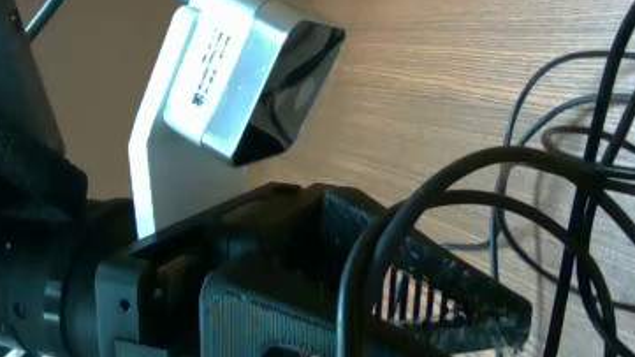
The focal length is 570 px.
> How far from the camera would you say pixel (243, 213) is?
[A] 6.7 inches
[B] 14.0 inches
[A]
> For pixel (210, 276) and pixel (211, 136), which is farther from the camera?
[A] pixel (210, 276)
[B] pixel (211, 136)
[B]
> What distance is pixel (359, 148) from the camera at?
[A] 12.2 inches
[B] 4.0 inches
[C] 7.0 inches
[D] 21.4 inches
[D]
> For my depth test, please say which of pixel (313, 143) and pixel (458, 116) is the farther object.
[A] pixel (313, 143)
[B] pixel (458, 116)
[A]
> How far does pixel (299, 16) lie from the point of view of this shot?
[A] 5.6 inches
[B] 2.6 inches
[A]
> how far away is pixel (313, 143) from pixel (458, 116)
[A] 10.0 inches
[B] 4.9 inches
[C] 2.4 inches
[A]
